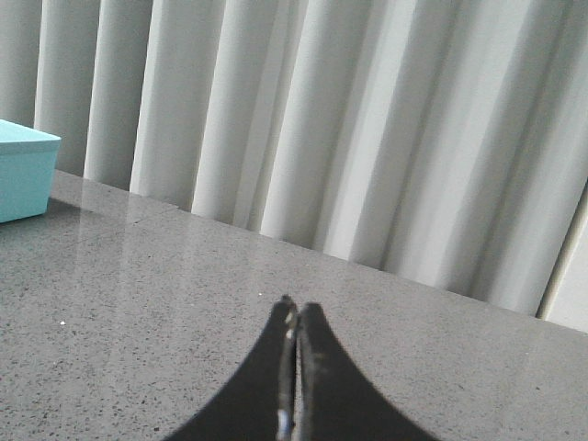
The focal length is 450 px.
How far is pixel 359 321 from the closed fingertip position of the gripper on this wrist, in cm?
39.9

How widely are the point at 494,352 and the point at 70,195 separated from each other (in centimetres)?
61.9

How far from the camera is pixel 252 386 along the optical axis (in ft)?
0.249

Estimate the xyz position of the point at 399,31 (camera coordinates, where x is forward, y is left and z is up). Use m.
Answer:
(0.599, -0.135, 0.237)

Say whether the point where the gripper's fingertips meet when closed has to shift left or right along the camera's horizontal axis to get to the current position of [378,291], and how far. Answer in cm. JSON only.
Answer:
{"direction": "right", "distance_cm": 10.5}

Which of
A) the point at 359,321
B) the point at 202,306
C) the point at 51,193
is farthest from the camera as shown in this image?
the point at 51,193

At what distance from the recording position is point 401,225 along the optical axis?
696 mm

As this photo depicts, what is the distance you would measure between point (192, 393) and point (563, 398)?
0.352 meters

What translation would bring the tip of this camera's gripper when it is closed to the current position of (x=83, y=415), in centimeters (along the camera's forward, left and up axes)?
(17.4, 13.8, -10.0)

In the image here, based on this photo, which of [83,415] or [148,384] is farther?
[148,384]

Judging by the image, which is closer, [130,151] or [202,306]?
[202,306]

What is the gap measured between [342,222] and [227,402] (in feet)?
2.030

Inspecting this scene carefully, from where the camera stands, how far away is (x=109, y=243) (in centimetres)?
55.0

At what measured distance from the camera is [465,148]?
61.7 centimetres

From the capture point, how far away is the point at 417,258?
2.243 feet

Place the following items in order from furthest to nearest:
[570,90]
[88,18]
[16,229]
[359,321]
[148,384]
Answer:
[88,18], [570,90], [16,229], [359,321], [148,384]

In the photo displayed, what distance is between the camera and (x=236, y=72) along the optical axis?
68.1 cm

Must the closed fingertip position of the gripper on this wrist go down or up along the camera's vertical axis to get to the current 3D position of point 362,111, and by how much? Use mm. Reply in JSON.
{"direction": "up", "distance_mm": 175}

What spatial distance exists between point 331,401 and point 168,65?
72.5cm

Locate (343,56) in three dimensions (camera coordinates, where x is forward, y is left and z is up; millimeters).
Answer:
(653, -66, 223)

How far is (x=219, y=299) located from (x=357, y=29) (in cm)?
42.1

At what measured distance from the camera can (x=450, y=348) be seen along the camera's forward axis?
1.584 ft

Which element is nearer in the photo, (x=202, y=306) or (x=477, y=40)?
(x=202, y=306)

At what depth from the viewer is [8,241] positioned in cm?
49.9

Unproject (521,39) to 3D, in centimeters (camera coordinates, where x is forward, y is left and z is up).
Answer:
(56.2, -27.7, 21.2)

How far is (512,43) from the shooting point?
56.6cm
